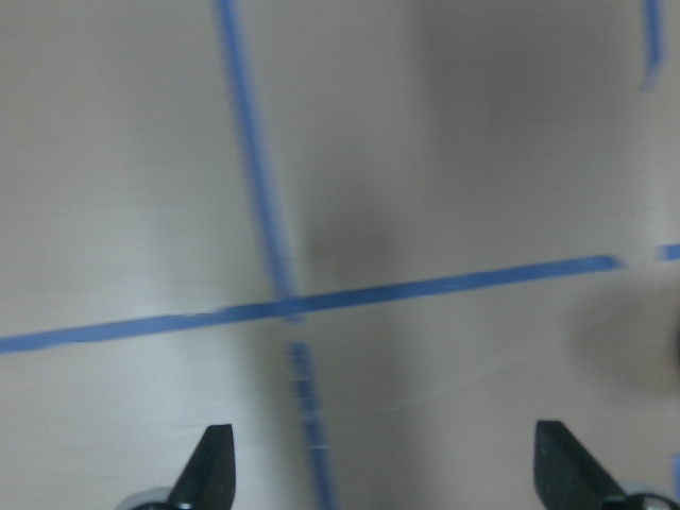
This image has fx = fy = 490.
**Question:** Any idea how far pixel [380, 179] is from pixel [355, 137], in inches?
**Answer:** about 1.1 inches

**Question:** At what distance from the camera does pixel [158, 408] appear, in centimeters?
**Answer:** about 29.6 centimeters

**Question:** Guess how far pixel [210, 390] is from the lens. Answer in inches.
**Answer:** about 11.7 inches

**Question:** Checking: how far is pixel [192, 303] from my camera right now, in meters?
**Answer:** about 0.288 meters

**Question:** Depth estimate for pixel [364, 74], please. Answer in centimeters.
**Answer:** about 27.8 centimeters

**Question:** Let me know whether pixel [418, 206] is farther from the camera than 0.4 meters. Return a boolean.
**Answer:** false

